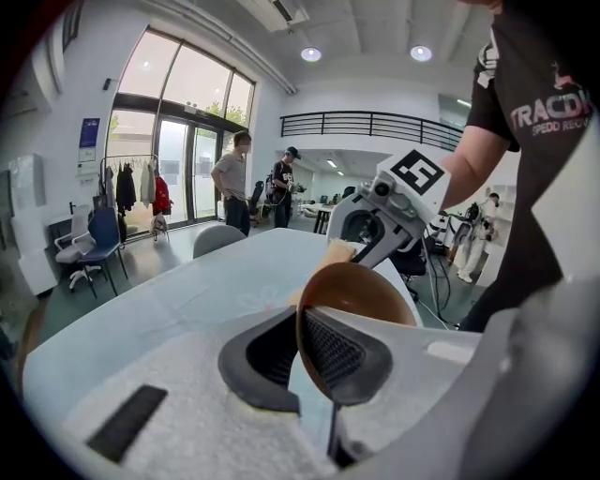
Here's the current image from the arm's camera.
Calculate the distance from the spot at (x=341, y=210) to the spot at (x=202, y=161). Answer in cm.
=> about 398.5 cm
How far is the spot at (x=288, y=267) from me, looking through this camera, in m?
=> about 0.449 m
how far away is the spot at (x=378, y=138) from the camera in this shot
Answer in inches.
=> about 131.1 in
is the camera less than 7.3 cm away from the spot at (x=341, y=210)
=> nope
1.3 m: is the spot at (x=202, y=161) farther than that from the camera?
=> yep
